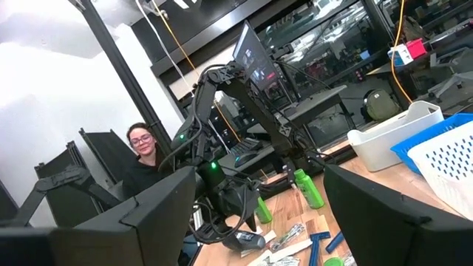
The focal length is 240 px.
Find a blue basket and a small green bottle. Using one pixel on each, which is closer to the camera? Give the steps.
Blue basket: at (460, 118), depth ≈ 48.1 cm
Small green bottle: at (304, 182), depth ≈ 54.7 cm
Comparison: 48.1 < 54.7
Closer: blue basket
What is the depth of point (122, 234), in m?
0.052
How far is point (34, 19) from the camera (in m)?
2.518
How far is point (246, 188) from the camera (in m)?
0.477
